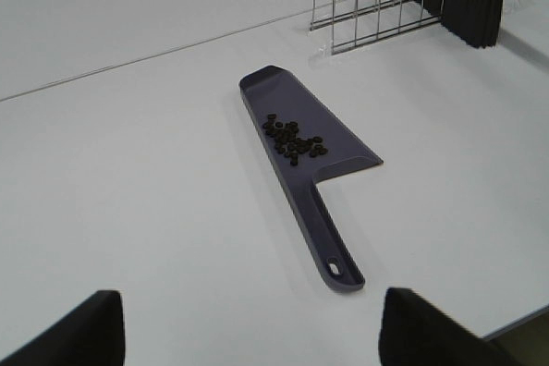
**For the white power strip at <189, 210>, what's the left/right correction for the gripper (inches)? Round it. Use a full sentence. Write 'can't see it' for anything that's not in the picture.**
can't see it

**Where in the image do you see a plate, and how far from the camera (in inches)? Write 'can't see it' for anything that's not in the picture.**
can't see it

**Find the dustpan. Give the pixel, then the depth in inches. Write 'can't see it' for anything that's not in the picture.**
<327, 235>, 18 inches

